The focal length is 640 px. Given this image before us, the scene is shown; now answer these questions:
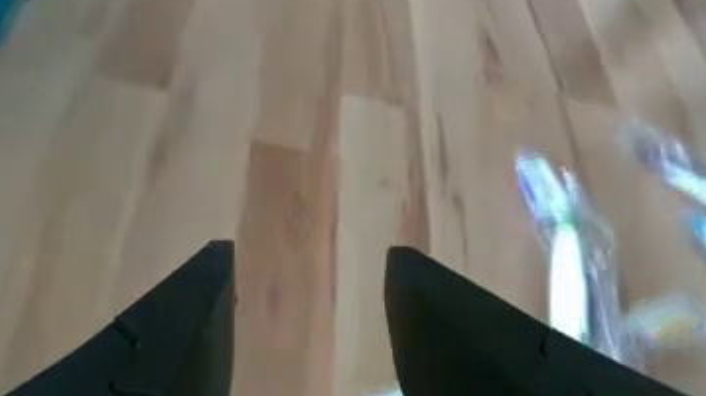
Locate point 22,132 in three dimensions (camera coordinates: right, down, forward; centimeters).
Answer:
(-14.7, -2.9, 26.6)

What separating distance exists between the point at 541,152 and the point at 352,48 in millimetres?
122

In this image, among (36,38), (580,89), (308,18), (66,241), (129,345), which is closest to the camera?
(129,345)

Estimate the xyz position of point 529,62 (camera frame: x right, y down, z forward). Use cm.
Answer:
(11.1, -8.8, 43.0)

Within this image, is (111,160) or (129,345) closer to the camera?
(129,345)

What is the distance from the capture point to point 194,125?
11.94 inches

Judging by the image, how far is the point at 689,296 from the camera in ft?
1.12

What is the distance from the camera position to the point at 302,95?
1.120ft

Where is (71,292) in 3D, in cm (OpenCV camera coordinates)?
(-10.7, 3.6, 23.2)

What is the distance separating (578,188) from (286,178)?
0.16 meters

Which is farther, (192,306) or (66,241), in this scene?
(66,241)

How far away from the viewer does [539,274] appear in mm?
317

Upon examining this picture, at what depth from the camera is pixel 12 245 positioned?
234 millimetres

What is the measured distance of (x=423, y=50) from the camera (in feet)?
1.31

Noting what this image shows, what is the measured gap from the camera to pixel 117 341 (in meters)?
0.07

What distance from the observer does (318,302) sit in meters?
0.27

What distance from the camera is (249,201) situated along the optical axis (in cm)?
28.6

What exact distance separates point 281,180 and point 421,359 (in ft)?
0.71

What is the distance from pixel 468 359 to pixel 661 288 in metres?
0.29

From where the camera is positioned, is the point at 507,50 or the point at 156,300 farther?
the point at 507,50

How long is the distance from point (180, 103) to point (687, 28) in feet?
1.36

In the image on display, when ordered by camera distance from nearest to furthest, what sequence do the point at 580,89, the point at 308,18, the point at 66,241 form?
the point at 66,241 → the point at 308,18 → the point at 580,89

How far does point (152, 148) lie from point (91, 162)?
29 millimetres
